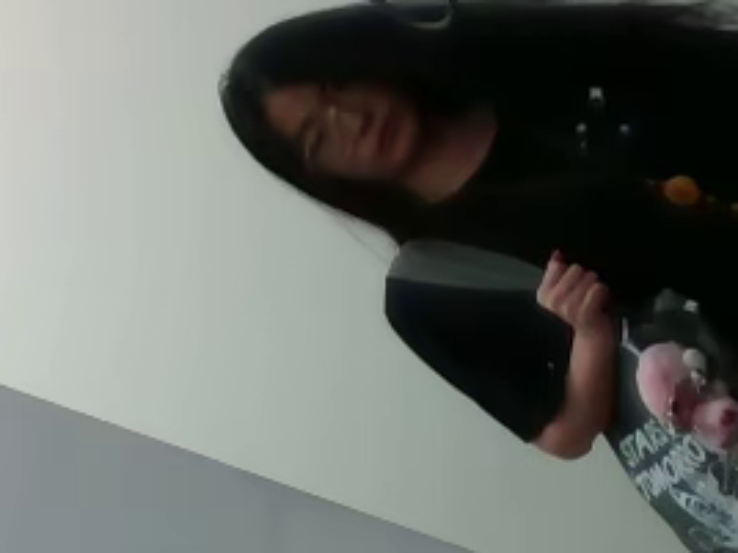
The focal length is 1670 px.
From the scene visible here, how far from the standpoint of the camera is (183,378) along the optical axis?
2594 millimetres

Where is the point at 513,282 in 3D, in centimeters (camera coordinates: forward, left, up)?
(197.3, -16.9, -0.7)

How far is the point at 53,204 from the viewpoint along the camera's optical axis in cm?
266.7

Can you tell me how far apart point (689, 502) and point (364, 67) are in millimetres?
676

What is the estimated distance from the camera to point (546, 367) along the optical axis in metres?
2.023

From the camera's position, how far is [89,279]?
2.638m

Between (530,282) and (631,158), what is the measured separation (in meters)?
0.185

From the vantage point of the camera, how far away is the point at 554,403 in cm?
205.3

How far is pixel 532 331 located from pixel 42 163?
101.8 cm

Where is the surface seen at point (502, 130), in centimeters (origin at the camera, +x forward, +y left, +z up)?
(191.0, -14.9, 16.3)

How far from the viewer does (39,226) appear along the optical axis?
8.754ft

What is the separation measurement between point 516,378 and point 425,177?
298 millimetres

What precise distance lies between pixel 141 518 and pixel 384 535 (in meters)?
0.127

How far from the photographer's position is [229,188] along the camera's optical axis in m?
2.605

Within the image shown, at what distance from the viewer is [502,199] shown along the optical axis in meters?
1.940

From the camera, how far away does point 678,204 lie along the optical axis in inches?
74.57

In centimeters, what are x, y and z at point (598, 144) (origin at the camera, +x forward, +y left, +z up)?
(190.6, -25.6, 14.7)

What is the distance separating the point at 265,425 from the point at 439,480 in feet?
0.925
